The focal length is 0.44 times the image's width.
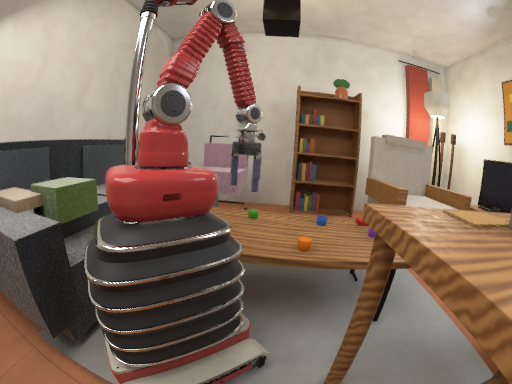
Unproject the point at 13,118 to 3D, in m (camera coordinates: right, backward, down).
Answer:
(-2.025, -1.012, -0.614)

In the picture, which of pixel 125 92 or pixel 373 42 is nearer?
pixel 125 92

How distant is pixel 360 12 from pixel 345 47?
0.957 meters

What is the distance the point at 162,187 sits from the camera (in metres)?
0.516

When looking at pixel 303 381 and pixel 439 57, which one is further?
pixel 439 57

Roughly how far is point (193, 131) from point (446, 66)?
5111mm

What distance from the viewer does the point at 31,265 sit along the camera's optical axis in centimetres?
47.7

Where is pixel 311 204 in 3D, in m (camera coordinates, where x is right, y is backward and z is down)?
(0.807, -3.204, 0.182)

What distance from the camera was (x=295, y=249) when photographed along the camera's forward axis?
1.028 m

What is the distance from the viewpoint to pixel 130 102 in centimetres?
64.0

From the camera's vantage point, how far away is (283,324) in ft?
3.447

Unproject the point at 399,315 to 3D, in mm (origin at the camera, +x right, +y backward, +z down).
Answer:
(872, -1031, 751)

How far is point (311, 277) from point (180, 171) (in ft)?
4.373

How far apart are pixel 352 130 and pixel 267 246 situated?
2517 mm

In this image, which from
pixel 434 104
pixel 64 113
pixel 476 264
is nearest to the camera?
pixel 476 264

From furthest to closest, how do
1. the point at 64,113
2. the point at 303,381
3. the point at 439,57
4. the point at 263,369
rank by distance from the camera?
the point at 439,57, the point at 64,113, the point at 263,369, the point at 303,381

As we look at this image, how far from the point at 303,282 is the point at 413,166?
2.083 m

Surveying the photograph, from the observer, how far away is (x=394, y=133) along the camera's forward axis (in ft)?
10.825

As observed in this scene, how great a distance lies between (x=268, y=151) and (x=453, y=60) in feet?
13.148

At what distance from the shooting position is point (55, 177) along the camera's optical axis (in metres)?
1.316

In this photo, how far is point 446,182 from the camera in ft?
10.506

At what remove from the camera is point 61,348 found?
0.584 metres
